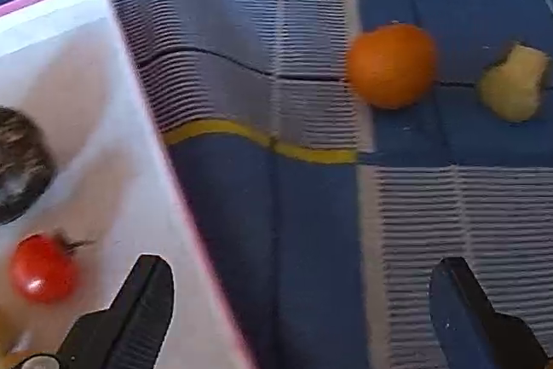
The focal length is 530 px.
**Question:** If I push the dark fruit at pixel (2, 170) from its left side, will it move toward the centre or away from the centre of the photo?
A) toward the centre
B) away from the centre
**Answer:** A

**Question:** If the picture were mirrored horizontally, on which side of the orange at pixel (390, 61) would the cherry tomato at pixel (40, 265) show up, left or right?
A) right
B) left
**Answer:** A

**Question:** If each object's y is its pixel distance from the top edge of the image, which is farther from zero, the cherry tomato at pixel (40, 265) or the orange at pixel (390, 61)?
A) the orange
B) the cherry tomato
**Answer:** B

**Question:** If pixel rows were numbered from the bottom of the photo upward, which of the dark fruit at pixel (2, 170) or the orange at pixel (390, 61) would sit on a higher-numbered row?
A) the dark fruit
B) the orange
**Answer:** B

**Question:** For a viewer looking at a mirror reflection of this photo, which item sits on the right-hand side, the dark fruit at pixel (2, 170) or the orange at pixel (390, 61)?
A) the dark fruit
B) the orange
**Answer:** A

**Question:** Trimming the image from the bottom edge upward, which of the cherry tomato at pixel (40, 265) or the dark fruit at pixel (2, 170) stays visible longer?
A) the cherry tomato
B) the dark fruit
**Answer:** B

